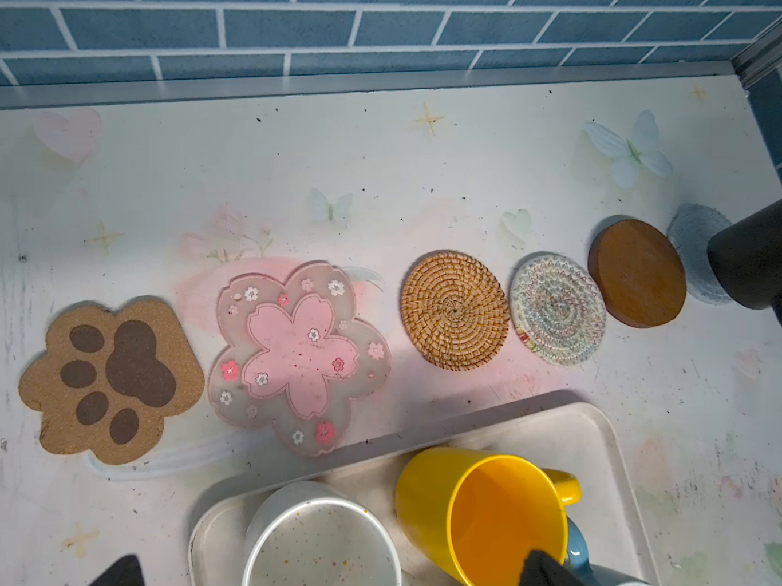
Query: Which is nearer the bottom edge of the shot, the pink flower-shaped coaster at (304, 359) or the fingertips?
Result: the fingertips
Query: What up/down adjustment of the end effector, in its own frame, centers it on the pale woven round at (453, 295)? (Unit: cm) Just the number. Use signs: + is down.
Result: 4.4
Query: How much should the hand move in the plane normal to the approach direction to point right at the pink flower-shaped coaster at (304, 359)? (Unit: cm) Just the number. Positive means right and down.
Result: [-2.4, 7.7]
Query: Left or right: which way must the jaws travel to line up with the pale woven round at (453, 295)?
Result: right
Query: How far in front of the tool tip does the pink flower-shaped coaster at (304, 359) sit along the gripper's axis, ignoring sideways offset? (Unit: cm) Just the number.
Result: 22.0
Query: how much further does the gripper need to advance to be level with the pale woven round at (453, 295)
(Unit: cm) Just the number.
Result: 27.7
